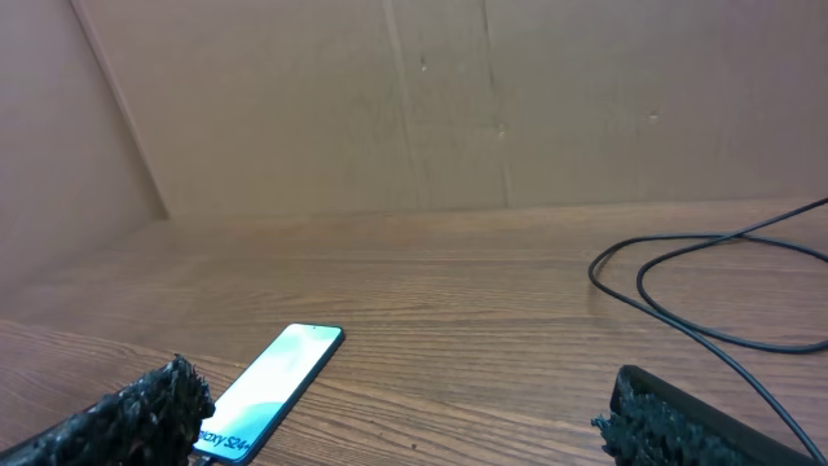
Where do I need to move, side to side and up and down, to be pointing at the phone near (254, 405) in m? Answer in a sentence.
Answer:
Translate 0.136 m to the left and 0.216 m down.
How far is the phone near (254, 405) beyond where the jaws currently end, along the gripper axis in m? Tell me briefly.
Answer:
About 0.193 m.
